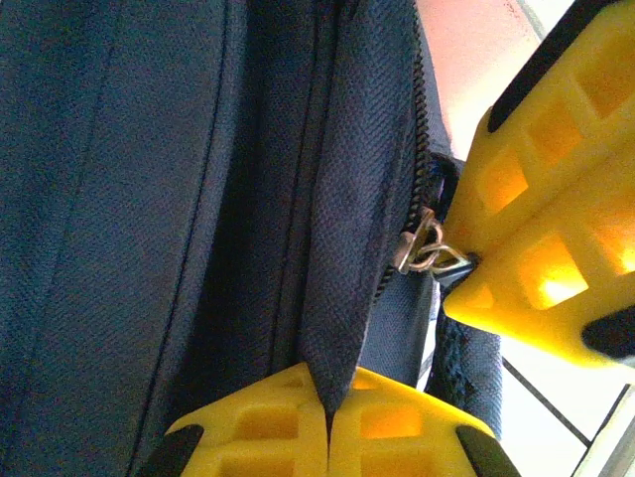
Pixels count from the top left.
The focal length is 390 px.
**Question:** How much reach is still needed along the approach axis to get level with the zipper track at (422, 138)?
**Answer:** Depth-wise, along the approach, the zipper track at (422, 138) lies in front of the fingers by 0.007 m.

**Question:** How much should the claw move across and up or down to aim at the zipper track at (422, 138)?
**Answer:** To aim the arm at the zipper track at (422, 138), jog it 0.019 m right and 0.057 m up.

